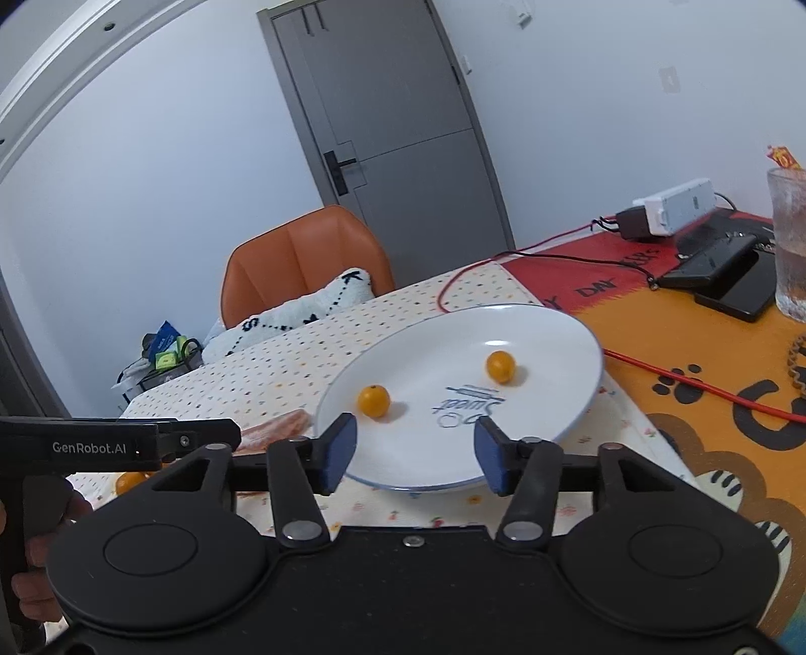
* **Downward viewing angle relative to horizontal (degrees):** 23
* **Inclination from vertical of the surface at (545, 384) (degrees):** 70
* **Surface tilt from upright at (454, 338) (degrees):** 47
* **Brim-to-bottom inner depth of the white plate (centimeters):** 3.3
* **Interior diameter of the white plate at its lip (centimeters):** 19.0
